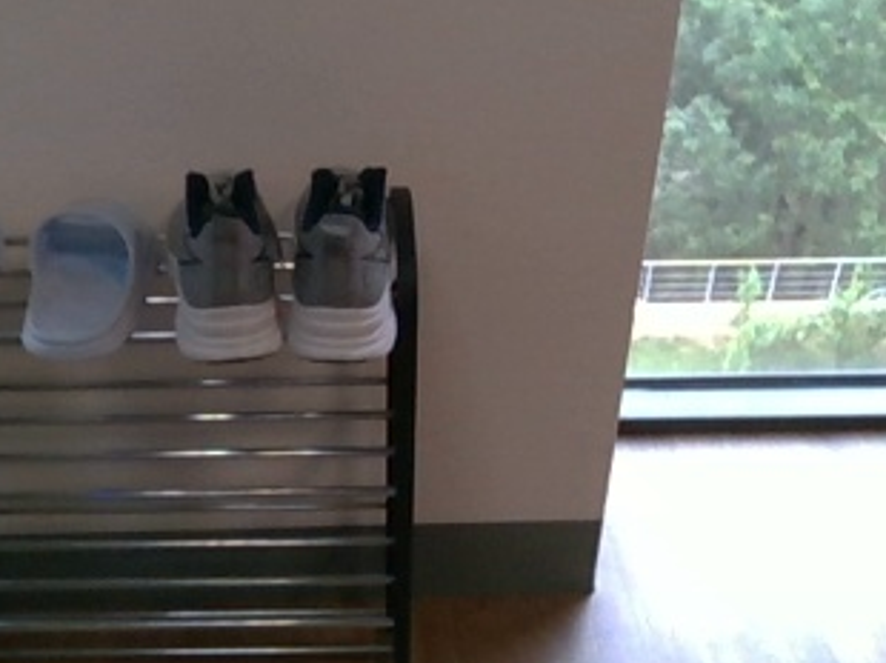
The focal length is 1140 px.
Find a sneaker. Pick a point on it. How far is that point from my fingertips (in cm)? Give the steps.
Where the fingertips would meet: pixel (430, 655), depth ≈ 10.0 cm
Sneaker: pixel (221, 235), depth ≈ 82.6 cm
Forward = object depth − fingertip depth = 82.6 − 10.0 = 72.6 cm
Right of the fingertips ≈ -9.4 cm
Down from the fingertips ≈ -14.1 cm
Distance = √(forward² + right² + down²) = √(72.6² + (-9.4)² + (-14.1)²) = 74.6 cm
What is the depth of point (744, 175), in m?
1.369
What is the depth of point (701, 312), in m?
1.471
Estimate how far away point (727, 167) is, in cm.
136.4
